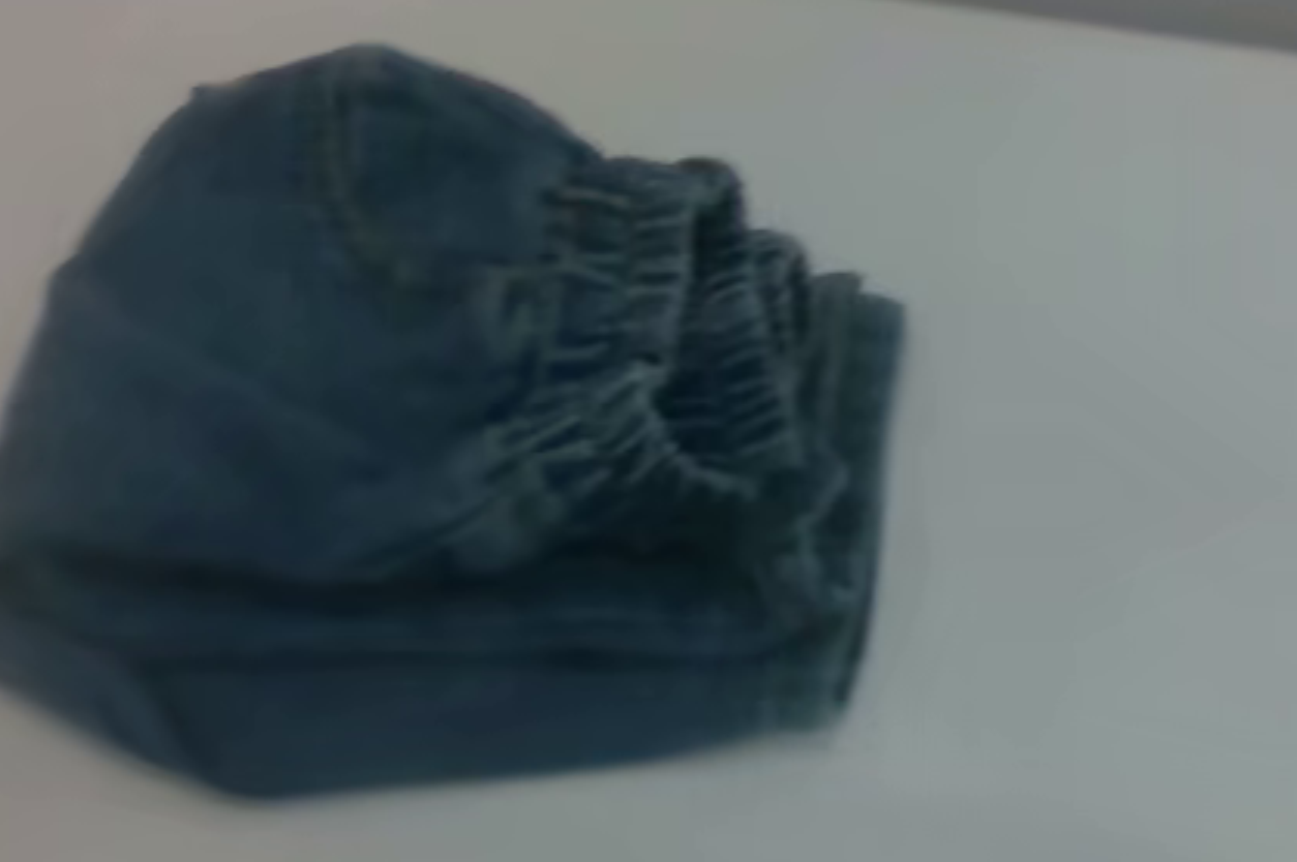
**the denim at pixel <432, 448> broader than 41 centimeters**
no

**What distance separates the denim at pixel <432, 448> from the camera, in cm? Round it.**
53 centimeters or so.

